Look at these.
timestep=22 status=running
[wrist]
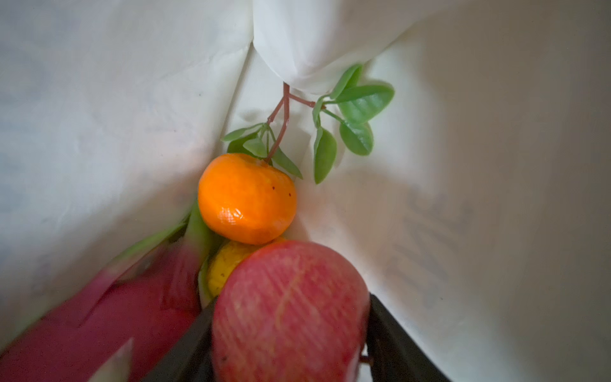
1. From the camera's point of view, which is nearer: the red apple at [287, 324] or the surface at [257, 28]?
the red apple at [287, 324]
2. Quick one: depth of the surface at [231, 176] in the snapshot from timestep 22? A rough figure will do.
approximately 125 mm
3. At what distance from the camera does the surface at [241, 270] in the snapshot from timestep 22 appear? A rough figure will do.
approximately 84 mm
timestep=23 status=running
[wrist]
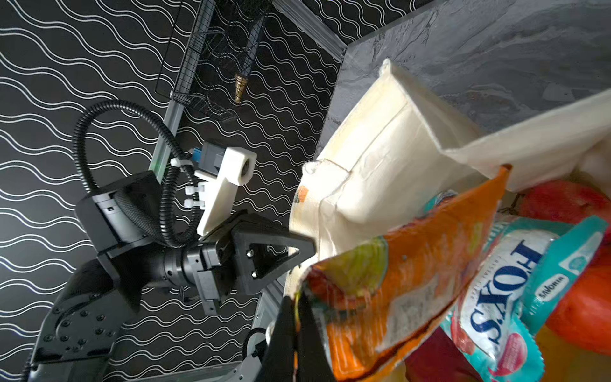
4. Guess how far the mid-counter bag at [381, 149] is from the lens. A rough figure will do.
approximately 170 mm
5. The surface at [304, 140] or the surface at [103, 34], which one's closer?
the surface at [103, 34]
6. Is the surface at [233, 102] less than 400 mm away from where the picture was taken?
nope
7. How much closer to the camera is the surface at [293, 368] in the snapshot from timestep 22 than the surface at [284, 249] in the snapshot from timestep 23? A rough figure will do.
166 mm
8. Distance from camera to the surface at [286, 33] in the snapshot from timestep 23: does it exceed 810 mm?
nope
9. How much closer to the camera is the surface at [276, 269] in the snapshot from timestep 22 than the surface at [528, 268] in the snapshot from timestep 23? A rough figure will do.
69 mm
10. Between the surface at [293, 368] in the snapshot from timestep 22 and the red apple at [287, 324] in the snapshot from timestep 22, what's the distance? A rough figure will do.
approximately 11 mm
